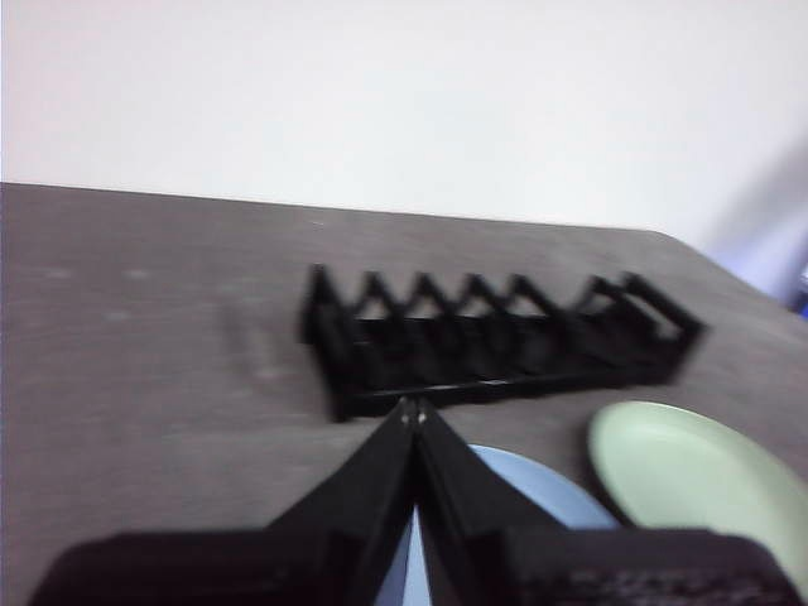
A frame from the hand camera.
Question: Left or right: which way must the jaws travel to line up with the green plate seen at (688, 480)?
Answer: right

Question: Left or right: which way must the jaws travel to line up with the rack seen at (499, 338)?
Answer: right

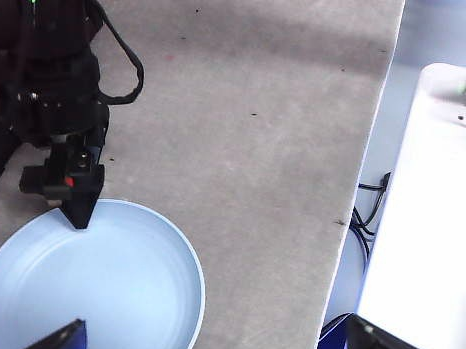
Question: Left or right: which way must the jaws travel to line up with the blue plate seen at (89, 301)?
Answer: left

